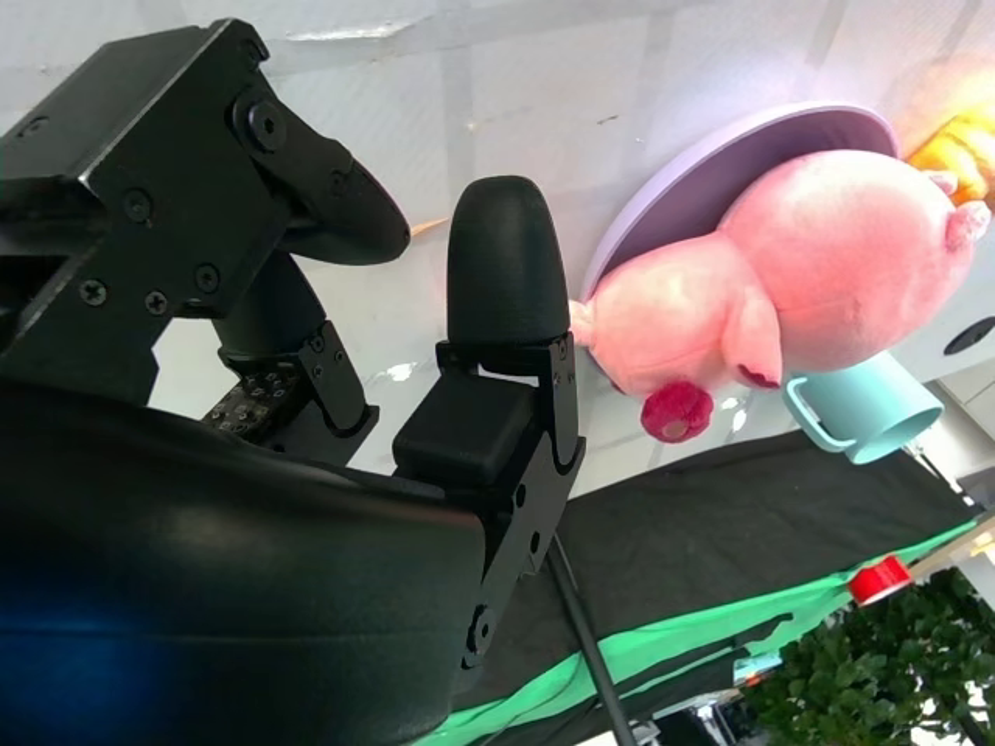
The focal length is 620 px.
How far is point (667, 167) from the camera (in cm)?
29.1
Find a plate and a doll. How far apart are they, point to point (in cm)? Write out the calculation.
Plate: at (731, 156), depth ~ 29.9 cm
Doll: at (778, 280), depth ~ 28.1 cm
Difference across the image ~ 6.6 cm
Depth difference = 29.9 - 28.1 = 1.8 cm
Distance = sqrt(difference across the image**2 + depth difference**2) = sqrt(6.6**2 + 1.8**2) = 6.8 cm
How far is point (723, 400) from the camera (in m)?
0.55
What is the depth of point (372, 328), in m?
0.31
